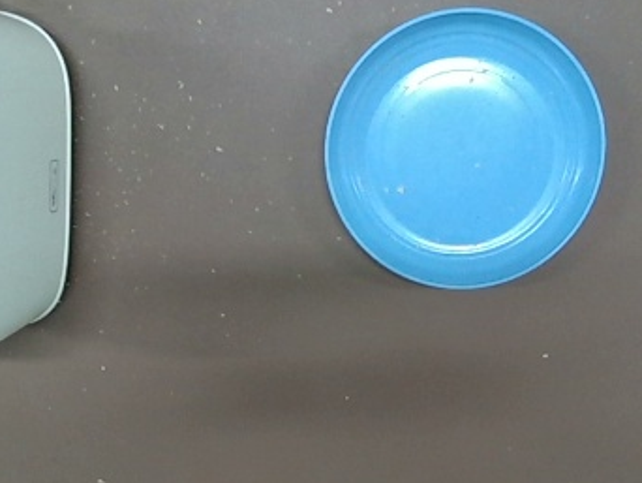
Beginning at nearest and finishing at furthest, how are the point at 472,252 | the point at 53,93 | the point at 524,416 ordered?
1. the point at 53,93
2. the point at 472,252
3. the point at 524,416

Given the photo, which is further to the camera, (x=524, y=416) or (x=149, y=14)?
(x=524, y=416)

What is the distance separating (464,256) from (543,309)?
80mm

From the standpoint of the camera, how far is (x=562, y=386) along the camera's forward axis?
0.573m

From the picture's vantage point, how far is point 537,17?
1.714 feet

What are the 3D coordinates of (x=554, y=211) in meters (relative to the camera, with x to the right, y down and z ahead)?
(0.172, -0.022, 0.532)

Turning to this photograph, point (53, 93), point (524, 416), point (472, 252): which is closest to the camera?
point (53, 93)

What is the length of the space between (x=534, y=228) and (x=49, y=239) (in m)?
0.351

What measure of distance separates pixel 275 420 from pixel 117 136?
255mm

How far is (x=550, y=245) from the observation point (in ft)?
1.741

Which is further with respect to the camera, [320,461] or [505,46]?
[320,461]

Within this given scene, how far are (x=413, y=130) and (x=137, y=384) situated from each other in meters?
0.298

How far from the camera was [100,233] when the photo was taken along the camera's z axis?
0.567 metres

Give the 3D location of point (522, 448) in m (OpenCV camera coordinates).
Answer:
(0.165, 0.169, 0.585)

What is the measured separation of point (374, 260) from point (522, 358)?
0.466 feet

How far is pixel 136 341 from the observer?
0.582 m

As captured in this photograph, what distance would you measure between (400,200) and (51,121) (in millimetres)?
254

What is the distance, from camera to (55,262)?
1.755 feet

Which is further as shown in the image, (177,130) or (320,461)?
(320,461)

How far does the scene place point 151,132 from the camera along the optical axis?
21.67 inches

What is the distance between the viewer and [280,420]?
59.0 centimetres

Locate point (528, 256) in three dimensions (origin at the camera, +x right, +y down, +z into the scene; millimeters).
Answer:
(153, 11, 534)

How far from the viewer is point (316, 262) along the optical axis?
1.849ft
